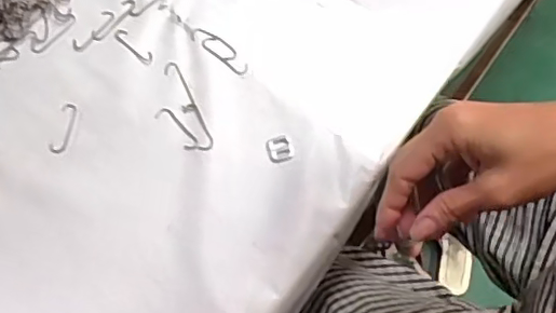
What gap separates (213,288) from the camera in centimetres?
42.6

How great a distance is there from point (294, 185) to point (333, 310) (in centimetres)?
15.3

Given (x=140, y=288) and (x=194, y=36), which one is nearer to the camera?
(x=140, y=288)

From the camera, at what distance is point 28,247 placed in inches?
17.32

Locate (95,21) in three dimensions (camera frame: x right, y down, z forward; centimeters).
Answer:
(-14.7, -10.9, 50.3)

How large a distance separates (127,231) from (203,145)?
8.2 centimetres

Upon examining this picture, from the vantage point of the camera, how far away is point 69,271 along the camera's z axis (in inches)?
17.05

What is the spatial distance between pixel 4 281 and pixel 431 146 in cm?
30.1

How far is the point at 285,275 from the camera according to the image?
428 millimetres

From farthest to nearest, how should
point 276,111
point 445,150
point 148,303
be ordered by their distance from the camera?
point 276,111, point 148,303, point 445,150

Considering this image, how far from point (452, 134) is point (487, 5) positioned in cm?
21.6

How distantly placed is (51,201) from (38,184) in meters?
0.017

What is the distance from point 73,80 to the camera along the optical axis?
48.5cm

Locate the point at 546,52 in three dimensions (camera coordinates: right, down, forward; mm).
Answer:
(589, -228, 1365)

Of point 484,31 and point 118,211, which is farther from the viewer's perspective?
point 484,31

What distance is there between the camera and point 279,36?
492mm

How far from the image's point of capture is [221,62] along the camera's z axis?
0.488m

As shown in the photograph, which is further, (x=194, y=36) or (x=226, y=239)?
(x=194, y=36)

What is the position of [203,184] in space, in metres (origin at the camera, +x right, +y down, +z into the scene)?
(-0.054, 0.020, 0.453)

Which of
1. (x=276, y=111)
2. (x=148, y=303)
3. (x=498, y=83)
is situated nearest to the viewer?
(x=148, y=303)

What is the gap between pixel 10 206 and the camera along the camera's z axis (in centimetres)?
45.0

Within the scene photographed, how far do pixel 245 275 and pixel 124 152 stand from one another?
0.131m

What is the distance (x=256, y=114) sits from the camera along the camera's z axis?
471 millimetres
